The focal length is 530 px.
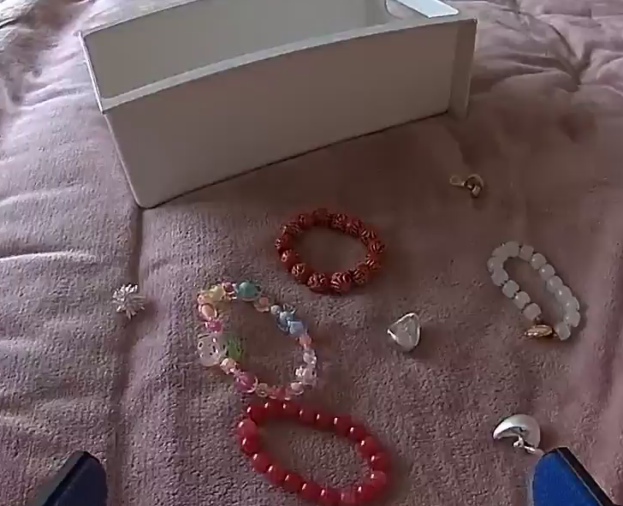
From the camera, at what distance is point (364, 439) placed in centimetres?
26.1

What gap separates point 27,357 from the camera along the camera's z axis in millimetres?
285

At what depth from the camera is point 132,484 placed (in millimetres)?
241

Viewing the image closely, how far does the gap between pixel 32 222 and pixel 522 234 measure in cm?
36.9

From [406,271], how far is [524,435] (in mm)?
130

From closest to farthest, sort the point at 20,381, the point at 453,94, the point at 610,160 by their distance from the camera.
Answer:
1. the point at 20,381
2. the point at 610,160
3. the point at 453,94

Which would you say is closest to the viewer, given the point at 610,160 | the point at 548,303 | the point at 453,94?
the point at 548,303

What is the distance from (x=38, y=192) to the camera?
1.317 feet

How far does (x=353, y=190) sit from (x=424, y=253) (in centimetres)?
7.8

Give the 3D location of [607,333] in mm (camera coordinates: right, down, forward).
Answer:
(181, 45, 283)

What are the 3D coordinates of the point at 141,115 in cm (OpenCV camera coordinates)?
(-11.3, -9.4, 33.3)

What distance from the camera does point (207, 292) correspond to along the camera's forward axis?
32.1 cm

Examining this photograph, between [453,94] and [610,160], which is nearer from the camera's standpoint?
[610,160]

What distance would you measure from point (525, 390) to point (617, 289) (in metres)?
0.094

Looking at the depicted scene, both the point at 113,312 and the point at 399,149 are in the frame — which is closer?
the point at 113,312

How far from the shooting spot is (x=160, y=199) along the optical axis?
391mm

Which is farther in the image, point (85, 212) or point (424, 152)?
point (424, 152)

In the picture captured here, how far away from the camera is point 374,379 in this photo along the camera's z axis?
291 mm

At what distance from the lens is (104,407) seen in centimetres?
26.9

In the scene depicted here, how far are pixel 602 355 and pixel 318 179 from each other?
0.780 ft

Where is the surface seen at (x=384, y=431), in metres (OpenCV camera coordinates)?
(0.039, 0.095, 0.268)

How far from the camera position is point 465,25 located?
389mm

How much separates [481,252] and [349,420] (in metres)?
0.152
